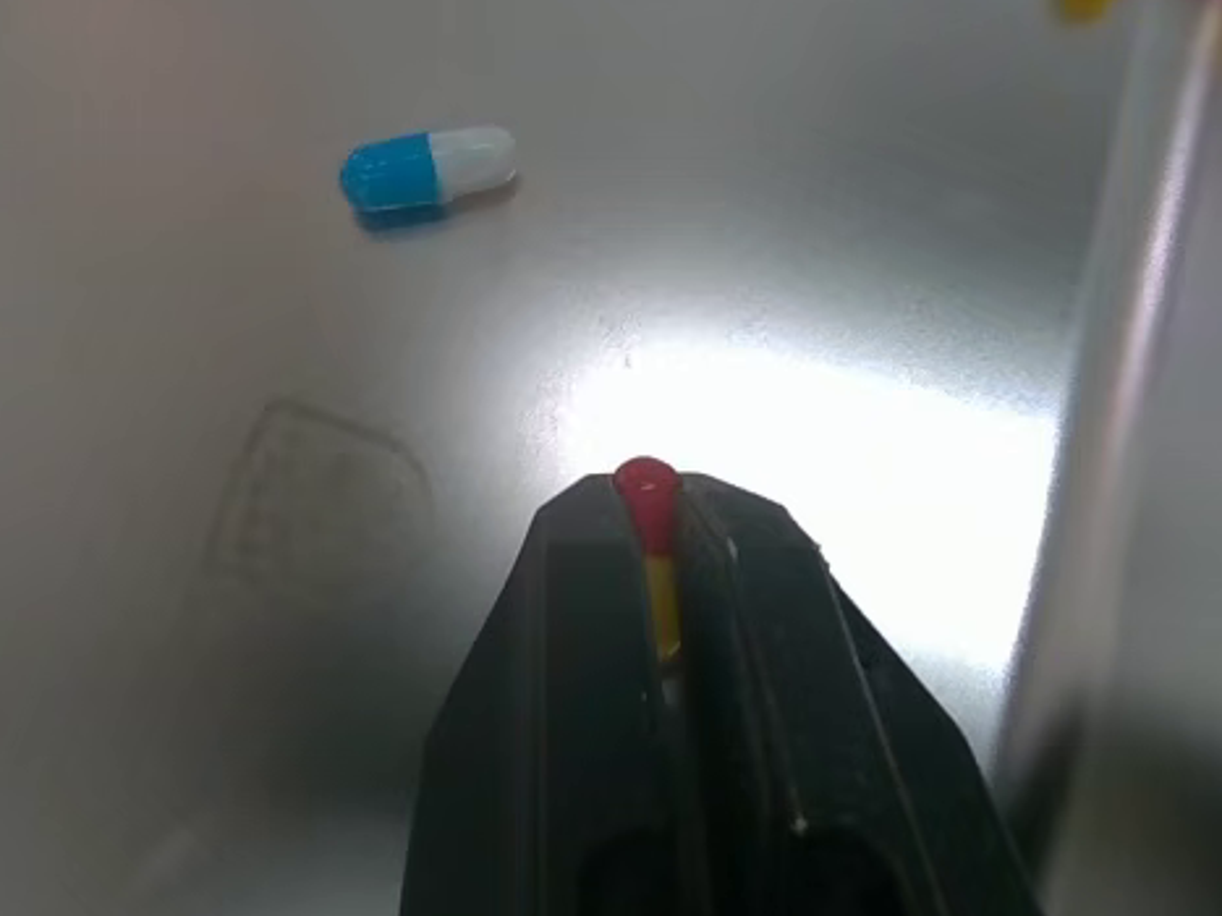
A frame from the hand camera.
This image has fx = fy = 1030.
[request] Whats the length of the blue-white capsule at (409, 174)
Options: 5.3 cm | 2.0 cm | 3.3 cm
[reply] 2.0 cm
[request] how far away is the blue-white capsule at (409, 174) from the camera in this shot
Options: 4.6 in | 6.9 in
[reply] 4.6 in
